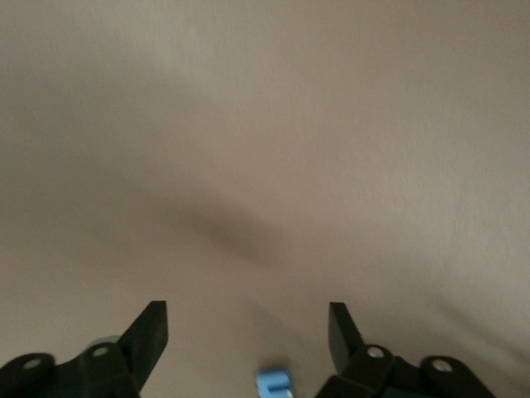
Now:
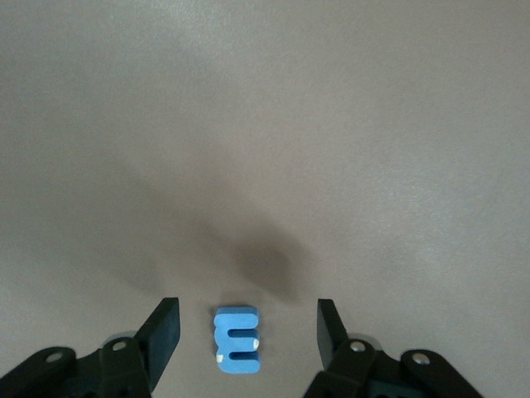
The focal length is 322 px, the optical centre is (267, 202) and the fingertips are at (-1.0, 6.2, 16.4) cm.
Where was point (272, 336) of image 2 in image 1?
[302, 385]
